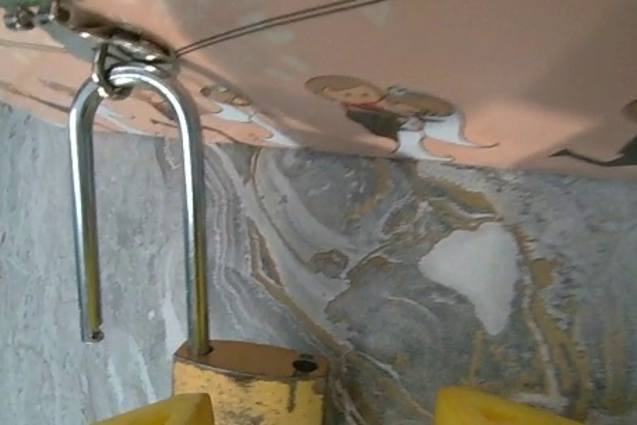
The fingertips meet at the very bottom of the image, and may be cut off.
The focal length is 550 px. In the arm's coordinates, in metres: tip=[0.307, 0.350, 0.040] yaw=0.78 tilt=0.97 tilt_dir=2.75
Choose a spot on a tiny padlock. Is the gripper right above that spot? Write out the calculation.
Tiny padlock: pixel (266, 390)
Where the gripper would land: (373, 420)
Error right in the image ~ -0.012 m
Error up in the image ~ 0.005 m
Image right, in the arm's axes = (cos(yaw), sin(yaw)) = (cos(0.78), sin(0.78)) = (0.711, 0.703)
Image up, in the arm's axes = (-sin(yaw), cos(yaw)) = (-0.703, 0.711)
Move = error right * image right + error up * image up = -0.012 * (0.711, 0.703) + 0.005 * (-0.703, 0.711) = (-0.012, -0.005) m
New position = tip + move = (0.307, 0.350) + (-0.012, -0.005) = (0.295, 0.345) m
Length of the move = sqrt((-0.012)**2 + (-0.005)**2) = 0.013 m
Lined up (within 0.02 m)? 0.013 < 0.02, so yes
